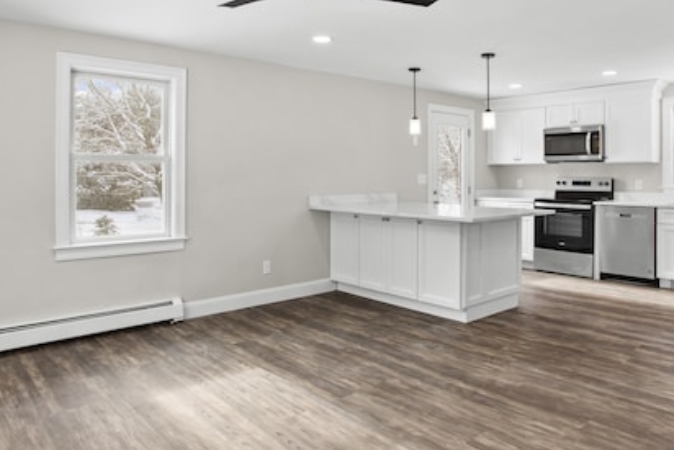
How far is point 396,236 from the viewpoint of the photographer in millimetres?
4767

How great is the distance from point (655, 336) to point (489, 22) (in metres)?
2.67

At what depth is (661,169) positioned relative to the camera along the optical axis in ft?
19.6

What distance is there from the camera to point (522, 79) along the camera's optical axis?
5665 mm

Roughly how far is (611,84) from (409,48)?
3081 millimetres

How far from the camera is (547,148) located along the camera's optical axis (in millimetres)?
6637

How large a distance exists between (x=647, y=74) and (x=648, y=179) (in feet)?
4.65

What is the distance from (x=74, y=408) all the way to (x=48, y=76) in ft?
7.76

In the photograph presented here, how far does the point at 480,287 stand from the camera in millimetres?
4392

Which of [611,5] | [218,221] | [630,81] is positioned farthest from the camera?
[630,81]

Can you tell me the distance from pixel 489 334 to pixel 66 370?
2.92 meters

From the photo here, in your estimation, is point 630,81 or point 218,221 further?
point 630,81

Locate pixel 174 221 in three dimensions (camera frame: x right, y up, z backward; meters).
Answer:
(-1.38, 0.04, -4.52)

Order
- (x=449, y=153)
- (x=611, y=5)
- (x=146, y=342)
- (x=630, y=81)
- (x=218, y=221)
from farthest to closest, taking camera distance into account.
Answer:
1. (x=449, y=153)
2. (x=630, y=81)
3. (x=218, y=221)
4. (x=146, y=342)
5. (x=611, y=5)

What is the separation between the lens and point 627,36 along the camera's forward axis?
3.88m

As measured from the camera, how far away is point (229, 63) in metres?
4.70

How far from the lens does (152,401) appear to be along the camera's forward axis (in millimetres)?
2940

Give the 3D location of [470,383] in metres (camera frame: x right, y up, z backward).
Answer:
(0.78, -0.91, -3.10)

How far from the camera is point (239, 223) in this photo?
192 inches

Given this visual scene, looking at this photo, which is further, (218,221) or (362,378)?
(218,221)

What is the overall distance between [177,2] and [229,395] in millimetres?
2389

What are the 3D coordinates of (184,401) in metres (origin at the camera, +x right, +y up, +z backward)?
(-0.82, -0.94, -2.93)

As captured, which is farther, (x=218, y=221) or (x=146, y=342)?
(x=218, y=221)
